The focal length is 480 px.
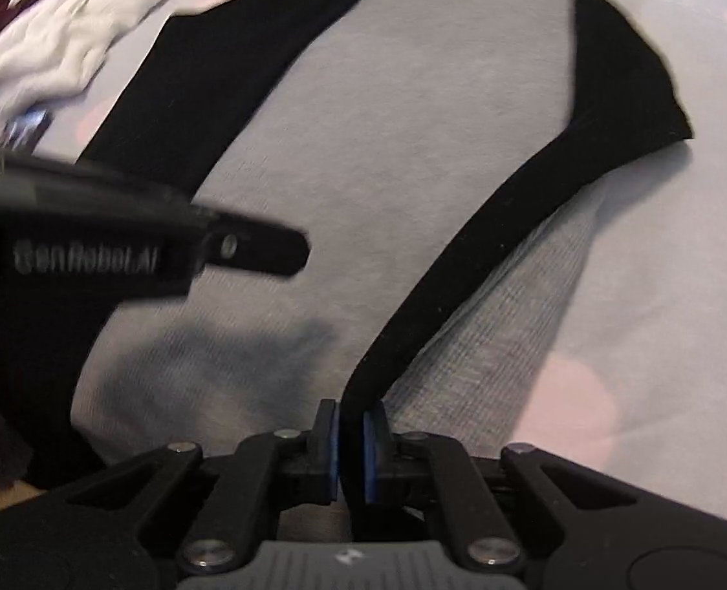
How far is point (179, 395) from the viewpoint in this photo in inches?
8.44

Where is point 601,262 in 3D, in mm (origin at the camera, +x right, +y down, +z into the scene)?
(111, -15, 209)

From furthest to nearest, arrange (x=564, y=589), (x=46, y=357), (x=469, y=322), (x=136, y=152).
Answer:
(x=136, y=152)
(x=46, y=357)
(x=469, y=322)
(x=564, y=589)

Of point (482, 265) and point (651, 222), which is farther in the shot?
point (651, 222)

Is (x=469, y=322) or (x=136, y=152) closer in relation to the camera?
(x=469, y=322)

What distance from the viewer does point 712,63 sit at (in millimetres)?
264

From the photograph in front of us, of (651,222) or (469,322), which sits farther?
(651,222)

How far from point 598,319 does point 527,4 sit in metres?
0.27

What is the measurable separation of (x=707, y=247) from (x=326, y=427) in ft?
0.70

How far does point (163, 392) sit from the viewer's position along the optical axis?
0.22m

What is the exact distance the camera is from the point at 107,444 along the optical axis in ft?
0.71

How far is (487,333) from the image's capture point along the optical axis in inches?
6.75

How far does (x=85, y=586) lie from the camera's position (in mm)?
44

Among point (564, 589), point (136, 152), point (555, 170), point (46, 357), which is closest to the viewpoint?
point (564, 589)

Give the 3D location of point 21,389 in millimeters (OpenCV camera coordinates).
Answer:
(-204, 57, 235)

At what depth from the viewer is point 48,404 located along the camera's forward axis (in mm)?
229

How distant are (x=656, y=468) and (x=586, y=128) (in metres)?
0.17

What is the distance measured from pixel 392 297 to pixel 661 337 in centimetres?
12.5

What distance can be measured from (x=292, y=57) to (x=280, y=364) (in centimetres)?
22.1

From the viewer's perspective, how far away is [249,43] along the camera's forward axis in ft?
1.05

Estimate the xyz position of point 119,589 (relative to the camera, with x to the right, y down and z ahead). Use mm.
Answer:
(-29, 35, 45)

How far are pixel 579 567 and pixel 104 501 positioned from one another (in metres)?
0.07

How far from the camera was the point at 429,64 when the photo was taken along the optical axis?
289 millimetres
